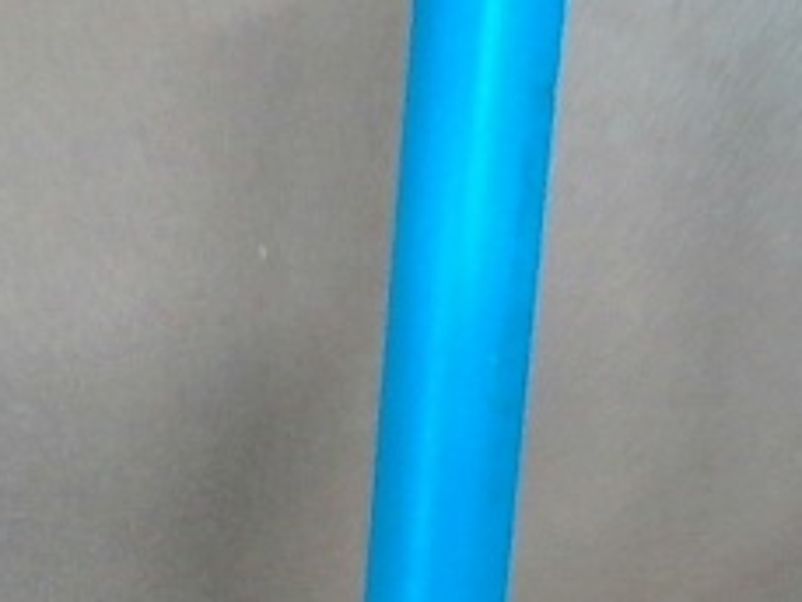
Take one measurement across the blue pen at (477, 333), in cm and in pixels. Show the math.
True span ≈ 1.4 cm
Edges: (386, 325), (529, 339)
Span in pixels = √((529 − 386)² + (339 − 325)²) = 144 px
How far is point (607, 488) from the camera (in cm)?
22.0
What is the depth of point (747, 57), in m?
0.209
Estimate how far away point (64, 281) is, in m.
0.211
